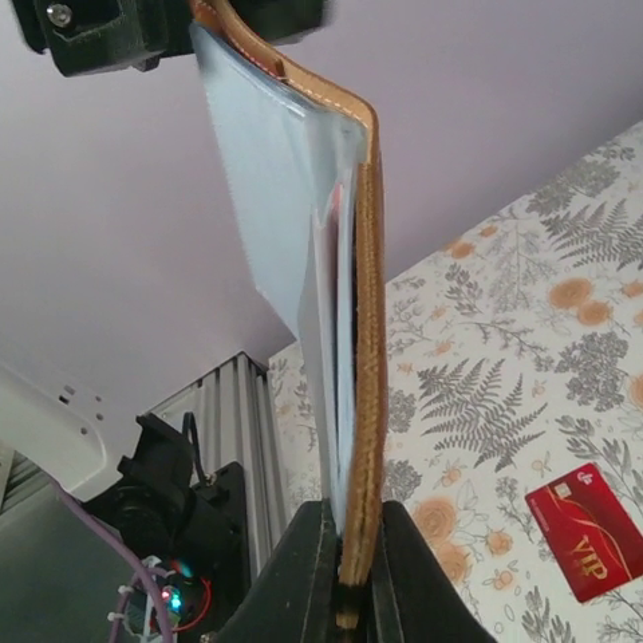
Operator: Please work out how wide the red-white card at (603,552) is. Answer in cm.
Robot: The real width of the red-white card at (603,552) is roughly 5.3 cm.
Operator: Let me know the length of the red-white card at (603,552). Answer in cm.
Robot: Measured end to end, the red-white card at (603,552) is approximately 8.1 cm.
